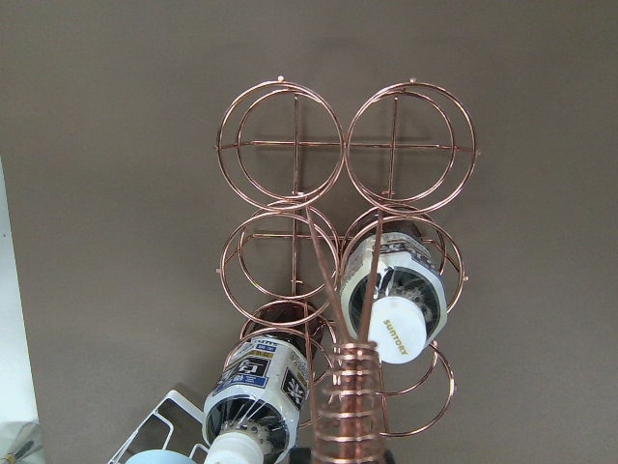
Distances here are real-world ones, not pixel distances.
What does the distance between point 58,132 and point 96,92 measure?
0.179 ft

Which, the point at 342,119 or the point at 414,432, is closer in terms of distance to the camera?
the point at 342,119

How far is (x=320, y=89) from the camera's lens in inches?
15.96

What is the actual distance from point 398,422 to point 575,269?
23.1cm

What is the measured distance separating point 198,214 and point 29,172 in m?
0.17

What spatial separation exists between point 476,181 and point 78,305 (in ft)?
1.35

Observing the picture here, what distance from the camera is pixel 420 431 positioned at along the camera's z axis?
461 mm

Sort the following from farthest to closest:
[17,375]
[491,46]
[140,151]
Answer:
[17,375] → [140,151] → [491,46]

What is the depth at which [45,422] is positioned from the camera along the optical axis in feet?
1.60

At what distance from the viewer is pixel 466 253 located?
42.6cm

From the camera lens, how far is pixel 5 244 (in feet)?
1.82

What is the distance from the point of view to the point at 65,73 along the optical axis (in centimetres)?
41.6

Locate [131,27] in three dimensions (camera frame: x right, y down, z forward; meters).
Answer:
(-0.160, -0.187, 0.405)

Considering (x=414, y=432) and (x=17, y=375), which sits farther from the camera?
(x=17, y=375)

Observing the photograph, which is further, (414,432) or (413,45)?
(414,432)

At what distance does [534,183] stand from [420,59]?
0.15 m

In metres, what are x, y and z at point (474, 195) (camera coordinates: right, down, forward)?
(0.153, -0.036, 0.415)

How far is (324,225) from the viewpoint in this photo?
42.8 cm

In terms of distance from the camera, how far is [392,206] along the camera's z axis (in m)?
0.42

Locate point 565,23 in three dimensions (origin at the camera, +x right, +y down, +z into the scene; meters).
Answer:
(0.220, -0.181, 0.383)

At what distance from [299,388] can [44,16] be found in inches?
15.66

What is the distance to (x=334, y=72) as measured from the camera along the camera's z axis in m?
0.40

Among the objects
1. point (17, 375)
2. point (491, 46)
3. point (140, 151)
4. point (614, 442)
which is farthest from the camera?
point (17, 375)
